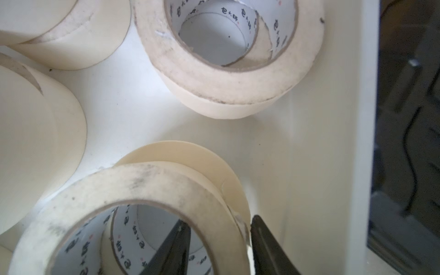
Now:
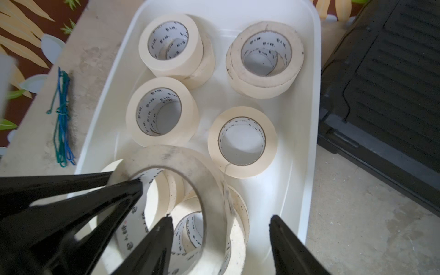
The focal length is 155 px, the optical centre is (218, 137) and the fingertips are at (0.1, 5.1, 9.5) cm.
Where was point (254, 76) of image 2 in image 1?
[197, 65]
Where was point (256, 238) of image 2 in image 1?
out of view
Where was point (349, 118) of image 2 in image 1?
[417, 209]
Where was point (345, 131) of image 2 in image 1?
[399, 236]
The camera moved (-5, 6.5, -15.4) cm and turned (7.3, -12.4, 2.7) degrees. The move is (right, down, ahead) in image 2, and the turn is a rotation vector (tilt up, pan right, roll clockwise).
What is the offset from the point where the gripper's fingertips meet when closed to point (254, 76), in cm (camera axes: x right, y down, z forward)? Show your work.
In image 1: (197, 65)
Lens distortion: small
Without the rotation = (197, 65) rotated by (-7.3, 12.4, -2.7) degrees = (228, 88)
Shift in x = 228 - 254 = -26 px
Pixels from centre = 228 - 218 = 10 px
Depth = (focal length · move right - pixels from centre · move ahead) / shift = (155 · (-5) - 10 · (-15.4)) / (-26) = (-775 - (-154)) / (-26) = -621 / (-26) = 23.9 cm
Right of the camera ≈ 5.5 cm
Down from the camera ≈ -8.8 cm
From the fingertips = (right, down, depth) - fingertips = (5.5, -8.8, 23.9) - (0.1, 5.1, 9.5) = (5.4, -13.9, 14.4) cm
Between the fingers? no
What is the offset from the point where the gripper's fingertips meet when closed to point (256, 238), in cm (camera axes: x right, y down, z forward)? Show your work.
In image 1: out of view, so can't triangulate
Depth by eye ≈ 25.5 cm
Right of the camera ≈ 6.3 cm
Down from the camera ≈ 15.7 cm
From the fingertips = (right, down, depth) - fingertips = (6.3, 15.7, 25.5) - (0.1, 5.1, 9.5) = (6.2, 10.6, 16.0) cm
Between the fingers? no
